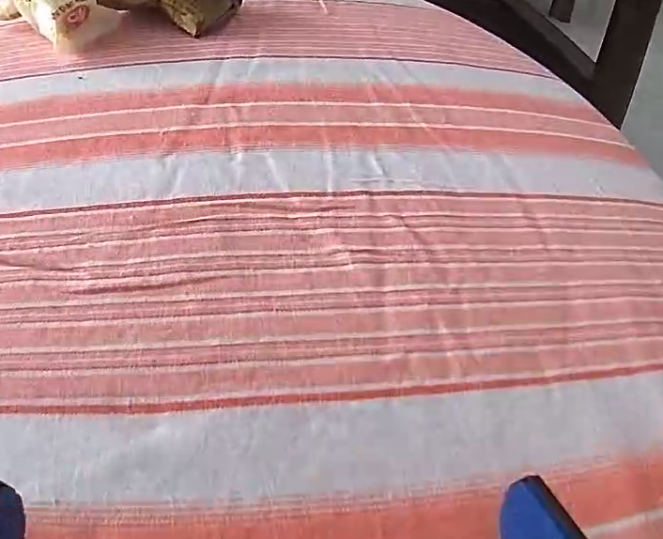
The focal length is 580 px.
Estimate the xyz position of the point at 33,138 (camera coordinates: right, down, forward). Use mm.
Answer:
(-123, -58, 217)

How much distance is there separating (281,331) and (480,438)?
6.3cm

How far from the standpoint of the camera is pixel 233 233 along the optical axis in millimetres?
187

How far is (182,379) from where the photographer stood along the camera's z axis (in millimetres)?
147

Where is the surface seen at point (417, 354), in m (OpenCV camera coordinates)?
(0.025, 0.024, 0.162)

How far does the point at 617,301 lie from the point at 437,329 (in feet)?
0.238

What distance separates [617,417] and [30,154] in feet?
0.761

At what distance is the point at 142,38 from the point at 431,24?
17.2 centimetres

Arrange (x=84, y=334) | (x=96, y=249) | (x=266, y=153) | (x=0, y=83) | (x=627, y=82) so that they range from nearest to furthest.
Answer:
(x=84, y=334)
(x=96, y=249)
(x=266, y=153)
(x=0, y=83)
(x=627, y=82)

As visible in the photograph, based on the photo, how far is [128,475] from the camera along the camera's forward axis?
126mm

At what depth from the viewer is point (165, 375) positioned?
14.7 centimetres

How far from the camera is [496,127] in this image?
10.00 inches

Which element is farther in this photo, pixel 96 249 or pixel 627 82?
pixel 627 82

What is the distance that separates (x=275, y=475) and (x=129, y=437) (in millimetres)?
38

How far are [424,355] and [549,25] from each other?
83.5cm

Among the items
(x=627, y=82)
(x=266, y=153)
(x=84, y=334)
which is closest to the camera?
(x=84, y=334)

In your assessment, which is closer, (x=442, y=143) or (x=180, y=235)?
(x=180, y=235)

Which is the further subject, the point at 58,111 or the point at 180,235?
the point at 58,111

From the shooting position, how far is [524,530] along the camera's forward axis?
10.1cm

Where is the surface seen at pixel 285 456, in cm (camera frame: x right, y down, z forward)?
(-1.1, 4.6, 13.5)

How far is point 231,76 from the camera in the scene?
0.852ft

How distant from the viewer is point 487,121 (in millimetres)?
256

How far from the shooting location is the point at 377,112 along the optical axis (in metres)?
0.249
